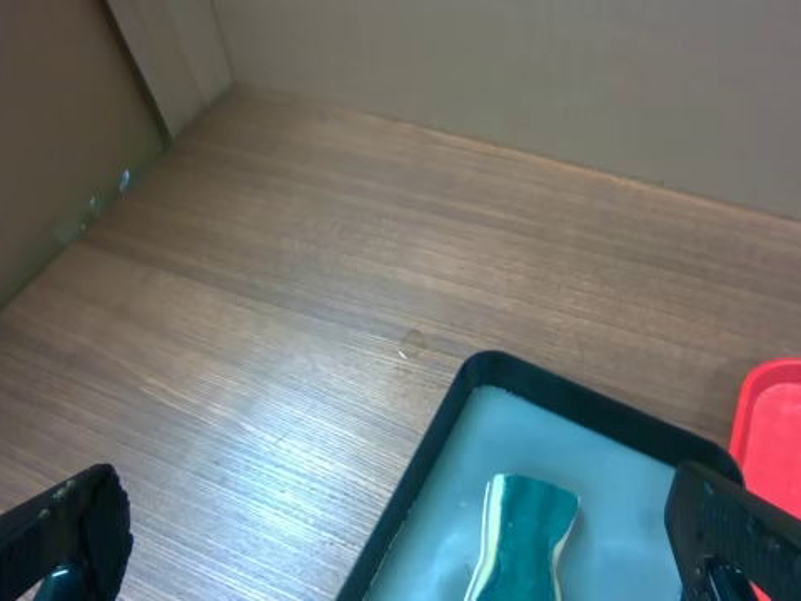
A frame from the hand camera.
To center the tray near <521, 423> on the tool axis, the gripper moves 0.090 meters right and 0.182 meters down.
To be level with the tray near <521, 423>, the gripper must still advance 0.246 meters.
